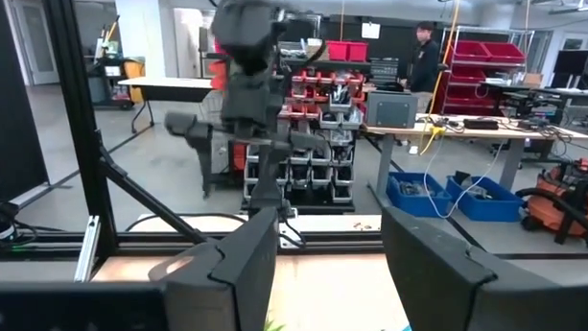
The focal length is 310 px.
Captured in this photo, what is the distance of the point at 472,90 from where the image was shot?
4.789 metres

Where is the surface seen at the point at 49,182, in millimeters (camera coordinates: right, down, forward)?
(-2263, 160, 2895)

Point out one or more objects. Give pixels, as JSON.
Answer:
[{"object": "person", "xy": [425, 54]}]

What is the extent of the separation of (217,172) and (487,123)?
2.405 m

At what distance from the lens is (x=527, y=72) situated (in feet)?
15.270

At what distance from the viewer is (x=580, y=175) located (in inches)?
87.72

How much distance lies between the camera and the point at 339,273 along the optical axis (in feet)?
2.250

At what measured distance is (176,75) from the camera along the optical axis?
5.463 metres

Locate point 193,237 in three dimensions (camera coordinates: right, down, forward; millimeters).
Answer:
(-228, 163, 708)

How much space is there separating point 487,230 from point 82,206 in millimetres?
3287

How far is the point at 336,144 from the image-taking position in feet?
7.627

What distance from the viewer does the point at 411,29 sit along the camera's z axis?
474.8 cm

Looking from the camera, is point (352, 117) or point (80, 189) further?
point (80, 189)

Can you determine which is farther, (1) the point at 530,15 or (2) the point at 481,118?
(1) the point at 530,15

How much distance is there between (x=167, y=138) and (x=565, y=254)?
4.470m

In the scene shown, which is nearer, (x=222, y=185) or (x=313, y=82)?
(x=313, y=82)

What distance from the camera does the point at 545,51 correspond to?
177.20 inches

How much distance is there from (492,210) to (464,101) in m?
2.826
